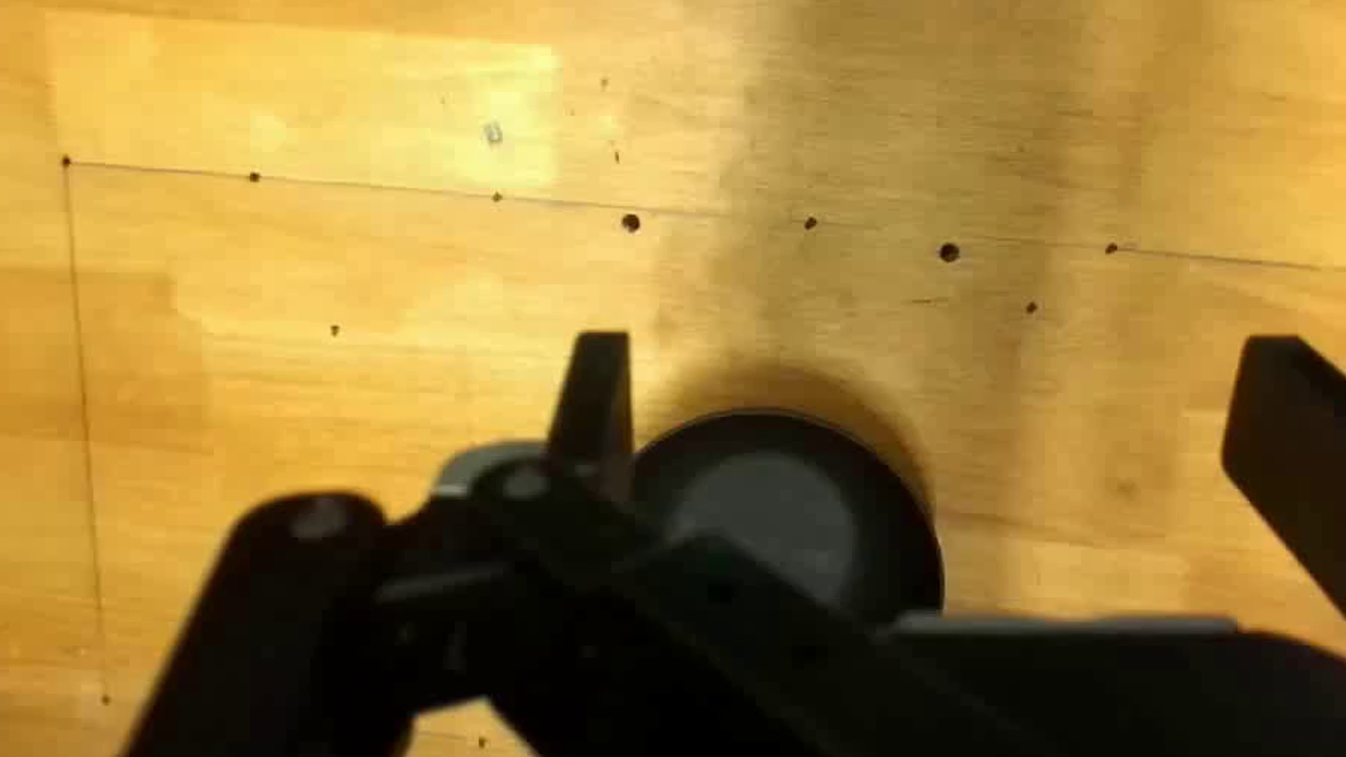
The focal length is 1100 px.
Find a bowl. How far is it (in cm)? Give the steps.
Location: (806, 516)
Edges: (655, 439), (942, 565)
Span in the image = √((942 - 655)² + (565 - 439)²) = 313 px
True span ≈ 15.2 cm
Depth = focal length · true span / span in the image = 1100 · 15.2 / 313 = 53.4 cm
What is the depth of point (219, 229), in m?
0.583
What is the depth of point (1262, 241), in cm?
52.7
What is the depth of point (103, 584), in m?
0.619
